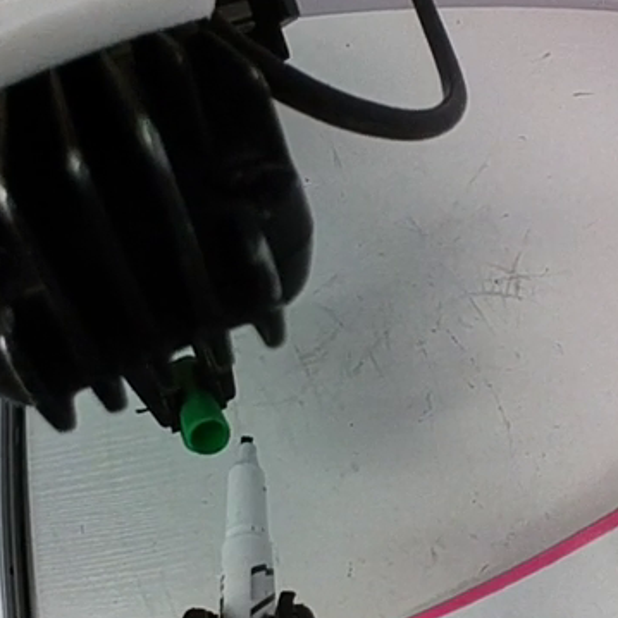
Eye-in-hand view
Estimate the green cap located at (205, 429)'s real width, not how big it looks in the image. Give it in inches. 0.4 inches
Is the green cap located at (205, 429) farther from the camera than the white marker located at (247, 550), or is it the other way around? the green cap
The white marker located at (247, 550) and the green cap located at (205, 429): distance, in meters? 0.044 meters
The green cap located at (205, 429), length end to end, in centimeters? 1.7 centimeters
